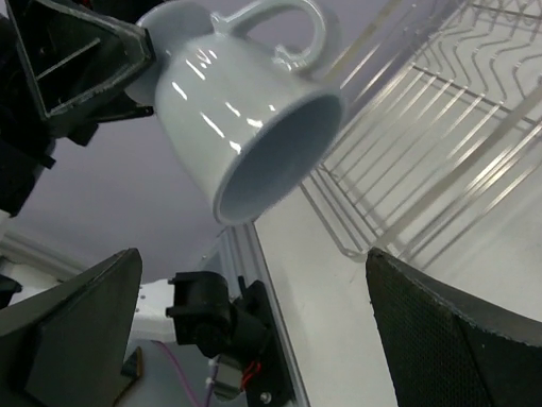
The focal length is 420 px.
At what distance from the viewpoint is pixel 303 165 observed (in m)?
0.209

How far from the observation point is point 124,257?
0.132m

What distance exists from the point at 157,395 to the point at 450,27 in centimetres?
75.6

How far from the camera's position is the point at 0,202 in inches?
13.76

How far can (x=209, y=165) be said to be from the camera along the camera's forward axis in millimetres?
169

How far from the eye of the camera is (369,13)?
0.663m

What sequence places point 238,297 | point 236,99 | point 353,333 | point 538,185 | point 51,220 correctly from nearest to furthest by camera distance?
point 236,99 → point 538,185 → point 353,333 → point 238,297 → point 51,220

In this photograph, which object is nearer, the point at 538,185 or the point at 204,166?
the point at 204,166

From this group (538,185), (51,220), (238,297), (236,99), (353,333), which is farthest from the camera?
(51,220)

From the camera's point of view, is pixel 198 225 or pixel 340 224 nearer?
pixel 340 224

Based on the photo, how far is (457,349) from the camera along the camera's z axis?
85 millimetres

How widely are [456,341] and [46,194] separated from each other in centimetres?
76.3

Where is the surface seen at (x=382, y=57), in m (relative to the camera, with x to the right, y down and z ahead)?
(0.187, -0.246, 0.707)

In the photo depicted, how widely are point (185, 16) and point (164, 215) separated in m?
0.626

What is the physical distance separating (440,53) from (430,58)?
1.6cm

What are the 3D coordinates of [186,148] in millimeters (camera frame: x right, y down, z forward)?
(-37, -24, 181)

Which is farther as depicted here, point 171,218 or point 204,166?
point 171,218

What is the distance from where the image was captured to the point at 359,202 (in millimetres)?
585

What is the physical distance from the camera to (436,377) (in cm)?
9.4

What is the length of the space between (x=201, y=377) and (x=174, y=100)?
568 mm

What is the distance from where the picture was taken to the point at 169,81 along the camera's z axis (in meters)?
0.187

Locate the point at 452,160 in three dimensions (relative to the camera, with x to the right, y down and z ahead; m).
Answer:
(0.213, -0.050, 0.499)

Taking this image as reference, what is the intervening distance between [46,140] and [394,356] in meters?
0.326
